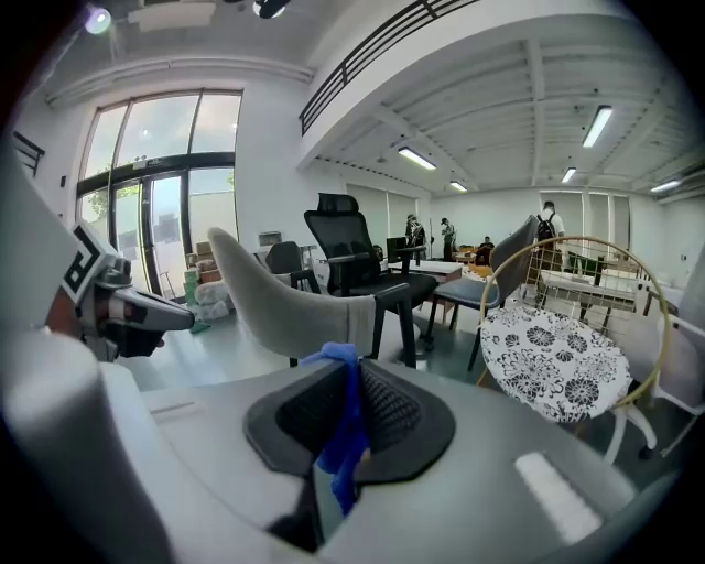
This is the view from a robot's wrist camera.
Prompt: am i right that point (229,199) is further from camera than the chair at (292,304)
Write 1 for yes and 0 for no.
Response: 1

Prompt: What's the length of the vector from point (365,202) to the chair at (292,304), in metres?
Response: Roughly 4.405m.

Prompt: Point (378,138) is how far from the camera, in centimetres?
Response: Roughly 237.0cm.

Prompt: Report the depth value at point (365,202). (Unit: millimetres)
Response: Roughly 4114mm.

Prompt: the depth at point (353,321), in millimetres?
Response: Roughly 266mm.

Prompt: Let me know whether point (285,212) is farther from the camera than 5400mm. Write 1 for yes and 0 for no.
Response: 0

